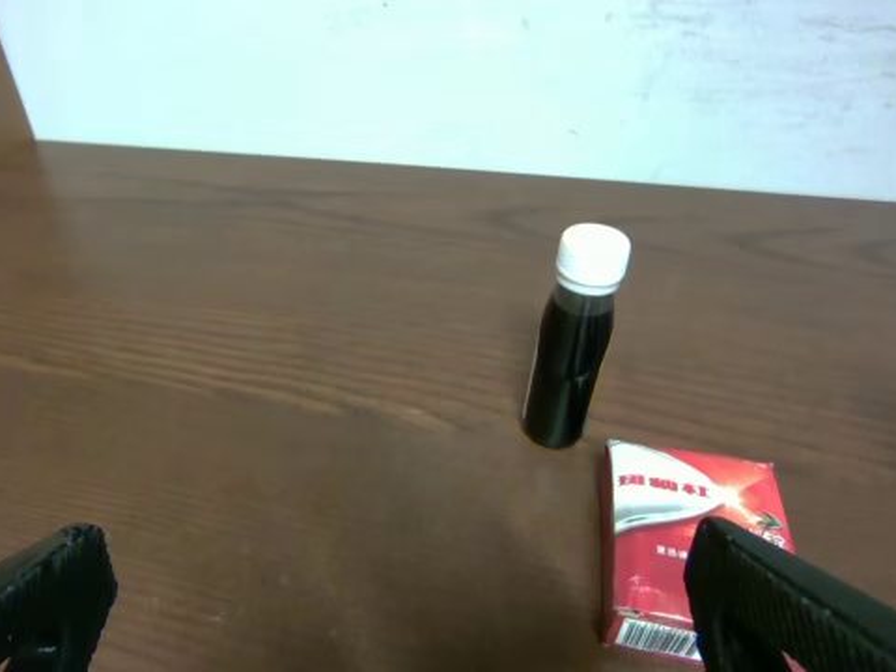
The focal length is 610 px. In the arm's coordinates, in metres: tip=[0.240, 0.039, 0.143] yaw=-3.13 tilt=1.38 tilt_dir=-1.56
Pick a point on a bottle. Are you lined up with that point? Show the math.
Bottle: pixel (594, 245)
Going straight down, the gripper lands: below the picture
Offset right in the picture ≈ 0.089 m
Offset up in the picture ≈ 0.170 m
Picture right, in the arm's axes = (cos(yaw), sin(yaw)) = (cos(-3.13), sin(-3.13)) = (-1.000, -0.012)
Picture up, in the arm's axes = (-sin(yaw), cos(yaw)) = (0.012, -1.000)
Move = offset right × picture right + offset up × picture up = 0.089 × (-1.000, -0.012) + 0.170 × (0.012, -1.000) = (-0.087, -0.171) m
New position = tip + move = (0.240, 0.039) + (-0.087, -0.171) = (0.153, -0.132) m
Length of the move = √((-0.087)² + (-0.171)²) = 0.192 m
Lined up (within 0.02 m)? 0.192 ≥ 0.02, so no
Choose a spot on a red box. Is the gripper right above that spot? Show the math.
Red box: pixel (669, 486)
Going straight down, the gripper lands: below the picture
Offset right in the picture ≈ 0.123 m
Offset up in the picture ≈ 0.112 m
Picture right, in the arm's axes = (cos(yaw), sin(yaw)) = (cos(-3.13), sin(-3.13)) = (-1.000, -0.012)
Picture up, in the arm's axes = (-sin(yaw), cos(yaw)) = (0.012, -1.000)
Move = offset right × picture right + offset up × picture up = 0.123 × (-1.000, -0.012) + 0.112 × (0.012, -1.000) = (-0.122, -0.113) m
New position = tip + move = (0.240, 0.039) + (-0.122, -0.113) = (0.118, -0.074) m
Length of the move = √((-0.122)² + (-0.113)²) = 0.166 m
Lined up (within 0.02 m)? 0.166 ≥ 0.02, so no
